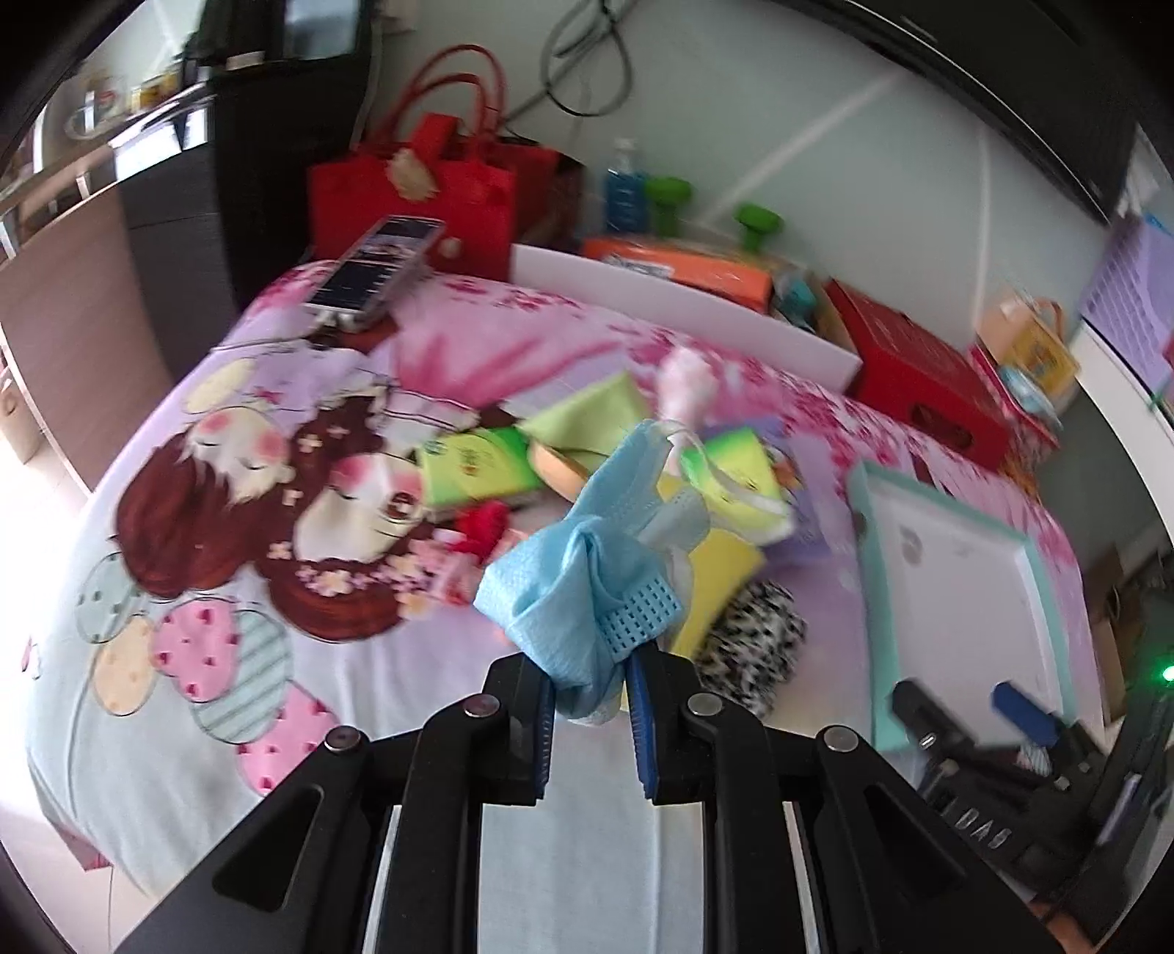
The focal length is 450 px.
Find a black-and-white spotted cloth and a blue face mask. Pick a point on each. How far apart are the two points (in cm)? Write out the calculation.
Black-and-white spotted cloth: pixel (756, 637), depth ~ 19.8 cm
Blue face mask: pixel (585, 591), depth ~ 9.7 cm
Offset across the image ~ 9.2 cm
Depth offset = 19.8 - 9.7 = 10.1 cm
Distance = sqrt(offset across the image**2 + depth offset**2) = sqrt(9.2**2 + 10.1**2) = 13.7 cm
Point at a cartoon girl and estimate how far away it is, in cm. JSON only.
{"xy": [202, 501], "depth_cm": 21.1}
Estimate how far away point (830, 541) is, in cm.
29.6
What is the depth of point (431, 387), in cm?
31.2
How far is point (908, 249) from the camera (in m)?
0.531
